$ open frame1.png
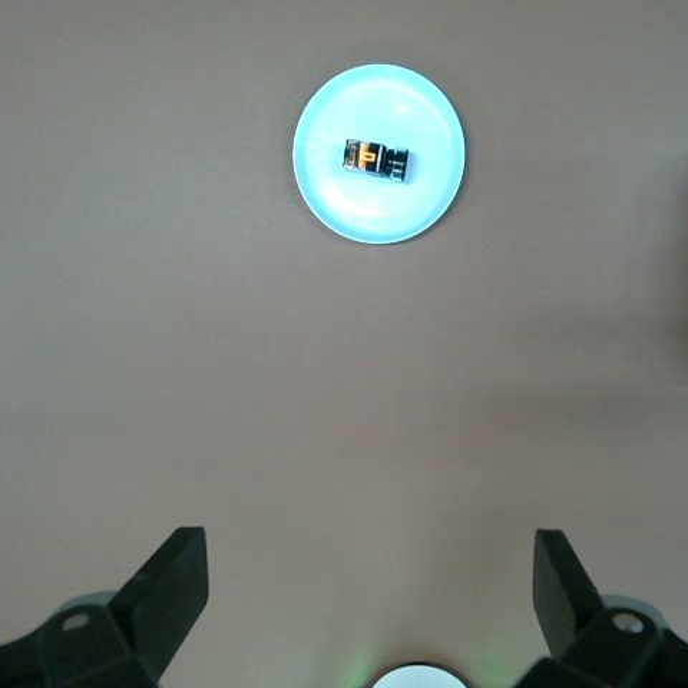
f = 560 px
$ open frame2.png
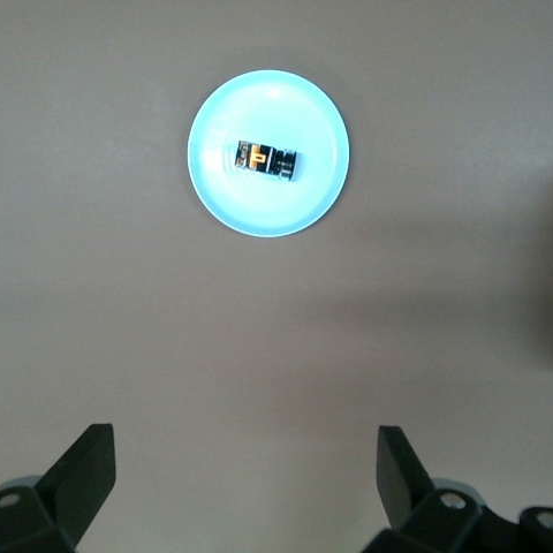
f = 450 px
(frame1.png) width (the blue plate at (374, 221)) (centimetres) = 19
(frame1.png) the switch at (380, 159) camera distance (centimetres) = 58
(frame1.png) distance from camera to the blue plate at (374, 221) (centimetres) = 62
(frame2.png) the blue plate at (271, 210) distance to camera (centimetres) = 54
